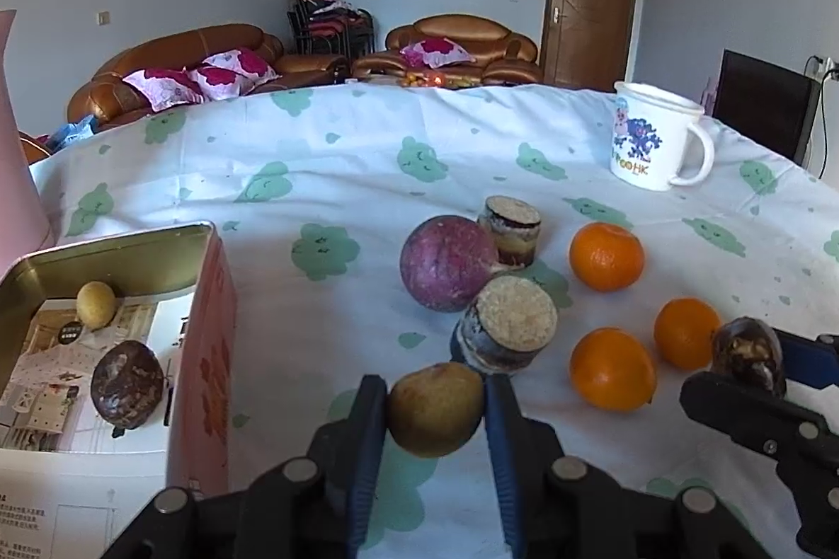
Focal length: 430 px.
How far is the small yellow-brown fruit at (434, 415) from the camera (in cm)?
11.6
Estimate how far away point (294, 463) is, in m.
0.077
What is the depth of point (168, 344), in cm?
19.0
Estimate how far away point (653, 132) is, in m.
0.361
